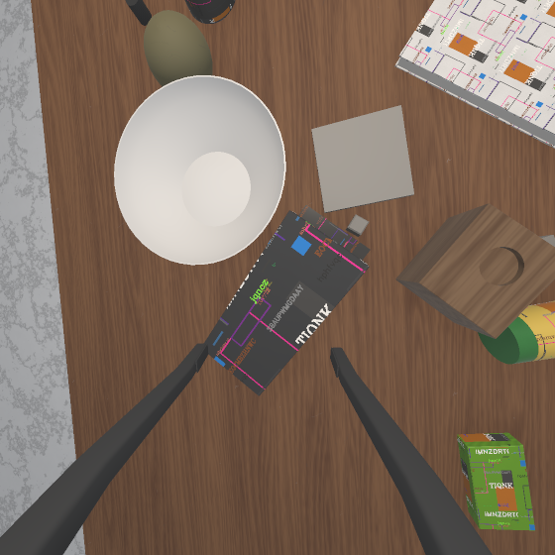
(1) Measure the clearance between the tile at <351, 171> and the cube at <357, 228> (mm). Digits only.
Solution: 12
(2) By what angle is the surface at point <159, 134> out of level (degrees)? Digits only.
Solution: 46
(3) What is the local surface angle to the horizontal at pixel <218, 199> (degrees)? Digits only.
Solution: 0
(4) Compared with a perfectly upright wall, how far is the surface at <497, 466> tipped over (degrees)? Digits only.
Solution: 90
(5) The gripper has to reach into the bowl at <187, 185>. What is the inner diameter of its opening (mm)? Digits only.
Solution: 197
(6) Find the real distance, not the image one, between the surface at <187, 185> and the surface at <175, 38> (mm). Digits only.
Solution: 140
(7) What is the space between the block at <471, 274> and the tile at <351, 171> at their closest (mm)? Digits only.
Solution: 47
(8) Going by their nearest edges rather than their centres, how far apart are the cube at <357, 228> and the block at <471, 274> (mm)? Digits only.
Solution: 66
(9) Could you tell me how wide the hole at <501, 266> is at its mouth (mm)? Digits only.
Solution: 34
